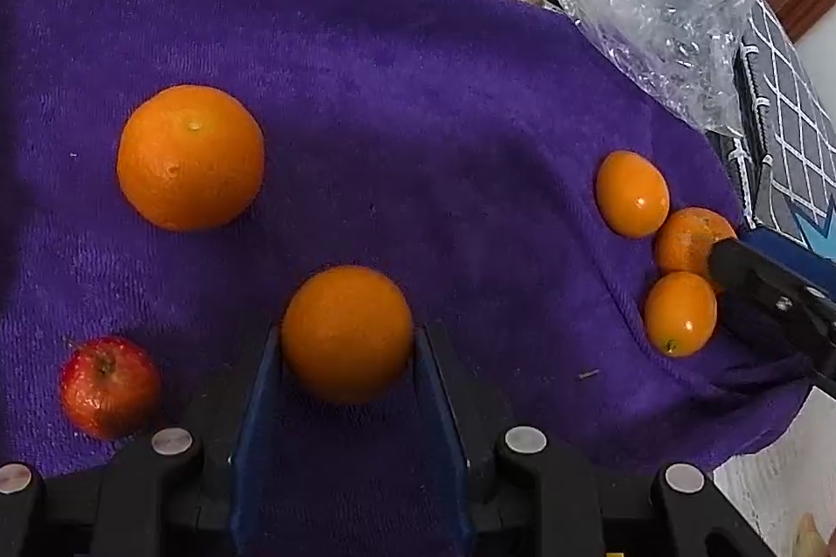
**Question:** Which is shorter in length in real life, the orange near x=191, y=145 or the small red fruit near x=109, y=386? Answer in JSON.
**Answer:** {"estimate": "small red fruit"}

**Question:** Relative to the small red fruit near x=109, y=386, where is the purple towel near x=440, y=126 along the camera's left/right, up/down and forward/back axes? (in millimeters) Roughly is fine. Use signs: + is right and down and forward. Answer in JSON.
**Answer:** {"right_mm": 87, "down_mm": -69, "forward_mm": 107}

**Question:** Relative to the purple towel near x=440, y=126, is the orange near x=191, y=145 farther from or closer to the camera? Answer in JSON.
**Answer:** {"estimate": "closer"}

